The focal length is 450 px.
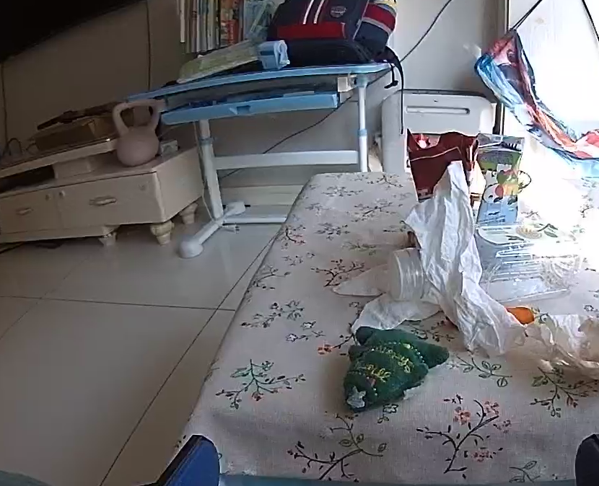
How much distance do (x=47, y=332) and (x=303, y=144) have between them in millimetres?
1104

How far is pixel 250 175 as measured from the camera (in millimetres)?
1785

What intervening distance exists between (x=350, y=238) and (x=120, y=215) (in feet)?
4.559

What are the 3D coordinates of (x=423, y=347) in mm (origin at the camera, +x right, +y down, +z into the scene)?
(76, 63, 260)

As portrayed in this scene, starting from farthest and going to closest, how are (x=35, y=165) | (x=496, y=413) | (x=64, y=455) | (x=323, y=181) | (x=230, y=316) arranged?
(x=35, y=165)
(x=230, y=316)
(x=64, y=455)
(x=323, y=181)
(x=496, y=413)

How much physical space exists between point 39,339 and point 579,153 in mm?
1744

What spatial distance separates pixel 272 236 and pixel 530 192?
111.1cm

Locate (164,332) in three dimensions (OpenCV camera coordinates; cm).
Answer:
(-36.5, 22.2, 113.9)

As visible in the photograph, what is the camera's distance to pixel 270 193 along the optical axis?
1.796 m

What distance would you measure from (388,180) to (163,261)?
1082 millimetres

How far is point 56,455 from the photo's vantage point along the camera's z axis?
2.574 ft

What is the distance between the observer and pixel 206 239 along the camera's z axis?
1627 millimetres

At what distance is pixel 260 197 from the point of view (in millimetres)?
1829

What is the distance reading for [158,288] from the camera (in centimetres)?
135.4

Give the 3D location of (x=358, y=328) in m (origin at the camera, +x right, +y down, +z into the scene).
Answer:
(0.039, 0.057, 0.293)

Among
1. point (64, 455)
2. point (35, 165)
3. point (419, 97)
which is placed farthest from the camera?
point (35, 165)

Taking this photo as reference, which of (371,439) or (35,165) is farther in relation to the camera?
(35,165)

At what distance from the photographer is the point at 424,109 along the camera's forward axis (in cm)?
132.2

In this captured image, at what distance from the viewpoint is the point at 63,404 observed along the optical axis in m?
0.930

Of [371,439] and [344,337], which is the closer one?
[371,439]

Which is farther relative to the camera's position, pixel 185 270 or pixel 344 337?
pixel 185 270

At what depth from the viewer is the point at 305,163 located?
1547mm

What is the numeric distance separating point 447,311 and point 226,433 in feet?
0.560
